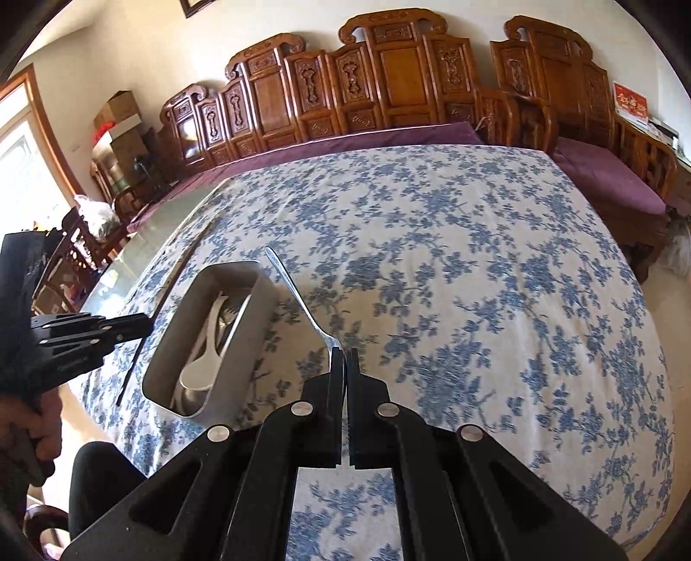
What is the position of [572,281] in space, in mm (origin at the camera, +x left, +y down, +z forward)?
(-291, -13, 246)

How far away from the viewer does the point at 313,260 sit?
1.252 feet

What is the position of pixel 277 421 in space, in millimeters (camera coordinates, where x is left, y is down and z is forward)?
(20, 39, 71)

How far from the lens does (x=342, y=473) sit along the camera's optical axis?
0.628 ft

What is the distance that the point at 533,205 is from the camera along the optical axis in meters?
0.352

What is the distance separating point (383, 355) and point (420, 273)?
11.7cm

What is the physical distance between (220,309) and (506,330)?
351 millimetres

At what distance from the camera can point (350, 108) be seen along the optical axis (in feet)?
3.550

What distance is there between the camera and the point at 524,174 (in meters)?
0.419

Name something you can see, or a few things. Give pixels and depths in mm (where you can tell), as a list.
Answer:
- metal spoon (298, 297)
- tray (242, 276): 355 mm
- white plastic spoon (201, 371): 259 mm
- purple-cushioned bench (604, 177)
- blue-flowered cloth (474, 280): 290 mm

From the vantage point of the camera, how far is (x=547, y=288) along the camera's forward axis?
252 mm

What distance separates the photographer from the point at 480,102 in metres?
0.790

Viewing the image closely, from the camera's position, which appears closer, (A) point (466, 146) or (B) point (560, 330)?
(B) point (560, 330)

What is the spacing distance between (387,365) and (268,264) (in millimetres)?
248

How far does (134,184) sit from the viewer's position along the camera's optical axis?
4.348 feet

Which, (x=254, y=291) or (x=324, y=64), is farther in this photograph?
(x=324, y=64)

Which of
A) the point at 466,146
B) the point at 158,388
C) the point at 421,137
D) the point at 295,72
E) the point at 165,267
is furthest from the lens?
the point at 295,72

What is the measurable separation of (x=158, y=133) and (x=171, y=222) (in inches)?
58.71
